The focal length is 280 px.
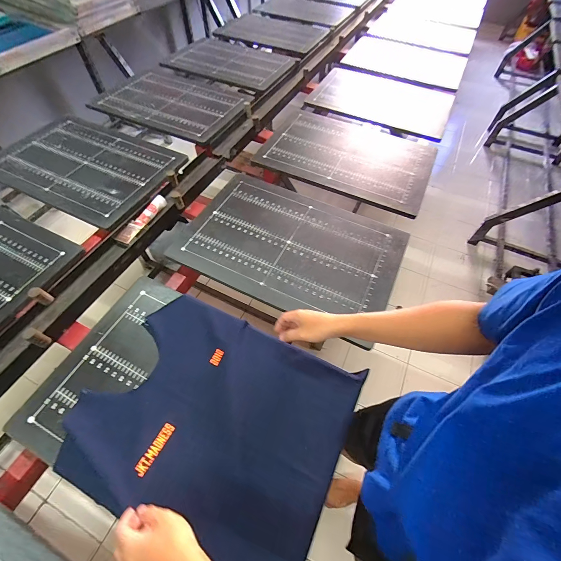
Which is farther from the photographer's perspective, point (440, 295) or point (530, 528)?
point (440, 295)

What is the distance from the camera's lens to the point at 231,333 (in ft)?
2.116

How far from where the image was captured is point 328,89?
1.348 m

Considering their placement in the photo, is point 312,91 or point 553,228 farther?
point 553,228

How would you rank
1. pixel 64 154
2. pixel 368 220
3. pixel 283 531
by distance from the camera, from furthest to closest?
pixel 64 154 > pixel 368 220 > pixel 283 531

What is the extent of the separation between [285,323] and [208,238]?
380 mm

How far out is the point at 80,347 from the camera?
64.9 centimetres

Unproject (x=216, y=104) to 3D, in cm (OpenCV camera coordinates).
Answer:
(-29.1, -80.2, 128.8)

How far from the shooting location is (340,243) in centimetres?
83.8

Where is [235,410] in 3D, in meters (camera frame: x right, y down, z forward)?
(-0.091, 0.264, 0.573)

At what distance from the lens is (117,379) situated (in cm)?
60.0

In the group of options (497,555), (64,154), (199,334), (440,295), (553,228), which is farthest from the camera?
(553,228)

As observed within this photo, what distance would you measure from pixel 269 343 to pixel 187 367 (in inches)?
7.36

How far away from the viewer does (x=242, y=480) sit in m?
0.509

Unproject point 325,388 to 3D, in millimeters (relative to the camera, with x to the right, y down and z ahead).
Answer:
(97, 230, 601)

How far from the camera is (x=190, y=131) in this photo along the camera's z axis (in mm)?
1136

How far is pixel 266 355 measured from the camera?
0.624 metres

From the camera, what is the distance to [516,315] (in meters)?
0.339

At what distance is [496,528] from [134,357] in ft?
2.106

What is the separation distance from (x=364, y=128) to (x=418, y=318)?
1050 mm

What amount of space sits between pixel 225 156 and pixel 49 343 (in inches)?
31.25

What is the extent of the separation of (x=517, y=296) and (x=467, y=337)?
0.402 ft

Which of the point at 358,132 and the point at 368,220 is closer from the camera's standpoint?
the point at 368,220
